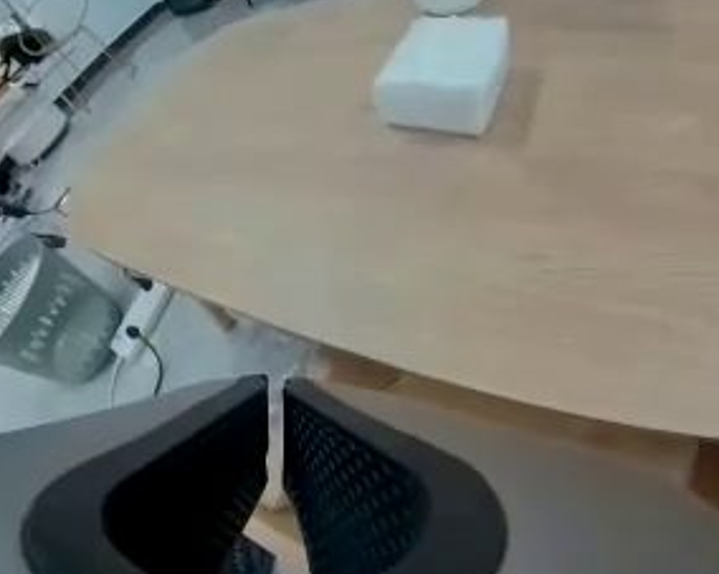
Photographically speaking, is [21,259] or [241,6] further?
[241,6]

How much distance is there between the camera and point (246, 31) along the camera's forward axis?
517 millimetres

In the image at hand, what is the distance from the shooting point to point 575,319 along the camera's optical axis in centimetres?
21.8

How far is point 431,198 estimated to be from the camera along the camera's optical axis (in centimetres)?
28.0

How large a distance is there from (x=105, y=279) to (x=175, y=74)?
0.746 m

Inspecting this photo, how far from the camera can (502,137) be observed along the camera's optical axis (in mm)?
283

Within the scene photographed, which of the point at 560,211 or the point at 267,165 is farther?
the point at 267,165

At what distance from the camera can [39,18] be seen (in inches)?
63.53

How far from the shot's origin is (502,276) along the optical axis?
0.793 ft

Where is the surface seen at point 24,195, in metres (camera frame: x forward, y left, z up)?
(1.529, 1.787, 0.409)

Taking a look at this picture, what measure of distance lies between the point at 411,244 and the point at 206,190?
8.77 inches

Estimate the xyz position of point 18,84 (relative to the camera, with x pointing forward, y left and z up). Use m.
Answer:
(1.585, 2.136, 1.201)

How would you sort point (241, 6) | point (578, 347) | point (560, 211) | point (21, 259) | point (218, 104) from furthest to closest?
1. point (241, 6)
2. point (21, 259)
3. point (218, 104)
4. point (560, 211)
5. point (578, 347)

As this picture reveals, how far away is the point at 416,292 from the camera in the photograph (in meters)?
0.255

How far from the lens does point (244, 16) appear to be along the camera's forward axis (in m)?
1.612

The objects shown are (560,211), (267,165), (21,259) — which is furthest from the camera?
(21,259)

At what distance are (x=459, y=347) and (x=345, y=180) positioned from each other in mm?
162

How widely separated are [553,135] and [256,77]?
364 millimetres

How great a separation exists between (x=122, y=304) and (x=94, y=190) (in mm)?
599

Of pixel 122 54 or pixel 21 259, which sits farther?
pixel 122 54

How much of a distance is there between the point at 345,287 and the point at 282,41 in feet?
1.324

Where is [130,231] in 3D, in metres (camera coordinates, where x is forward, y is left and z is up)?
(0.373, 0.252, 0.054)

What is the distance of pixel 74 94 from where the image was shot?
1961 millimetres
